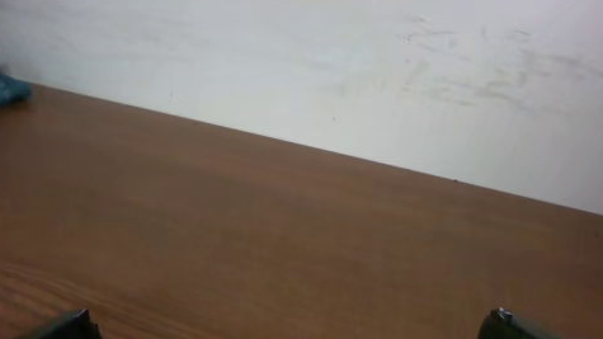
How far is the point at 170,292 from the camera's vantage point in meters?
0.329

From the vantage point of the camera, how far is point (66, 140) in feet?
1.763

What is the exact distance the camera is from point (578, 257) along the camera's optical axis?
1.572ft

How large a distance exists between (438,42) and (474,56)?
0.160ft

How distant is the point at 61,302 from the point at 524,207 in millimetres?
559

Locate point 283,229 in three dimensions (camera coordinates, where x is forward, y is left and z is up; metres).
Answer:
(0.434, 0.019, -0.063)

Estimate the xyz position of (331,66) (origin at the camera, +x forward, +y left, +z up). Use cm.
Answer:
(58.6, -4.2, 14.4)

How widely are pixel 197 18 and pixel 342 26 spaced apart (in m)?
0.211

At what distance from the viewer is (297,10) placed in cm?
56.5

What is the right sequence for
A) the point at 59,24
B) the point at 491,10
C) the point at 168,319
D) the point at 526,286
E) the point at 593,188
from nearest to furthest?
the point at 168,319
the point at 526,286
the point at 491,10
the point at 593,188
the point at 59,24

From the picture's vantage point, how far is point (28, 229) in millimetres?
369

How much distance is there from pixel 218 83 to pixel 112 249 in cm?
34.1

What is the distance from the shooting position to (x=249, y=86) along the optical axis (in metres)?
0.624

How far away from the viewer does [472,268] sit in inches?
16.75

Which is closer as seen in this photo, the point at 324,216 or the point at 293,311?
the point at 293,311

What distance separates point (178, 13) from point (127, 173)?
0.262 metres

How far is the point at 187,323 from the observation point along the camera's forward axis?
30.4 cm

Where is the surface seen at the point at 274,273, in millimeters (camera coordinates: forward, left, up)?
(370, 24, -94)

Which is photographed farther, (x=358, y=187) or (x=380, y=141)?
(x=380, y=141)

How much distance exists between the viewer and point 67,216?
395mm

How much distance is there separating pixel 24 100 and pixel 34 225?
35.4 cm

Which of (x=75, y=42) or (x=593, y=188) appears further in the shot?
(x=75, y=42)

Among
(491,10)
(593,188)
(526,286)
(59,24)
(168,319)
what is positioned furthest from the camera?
(59,24)
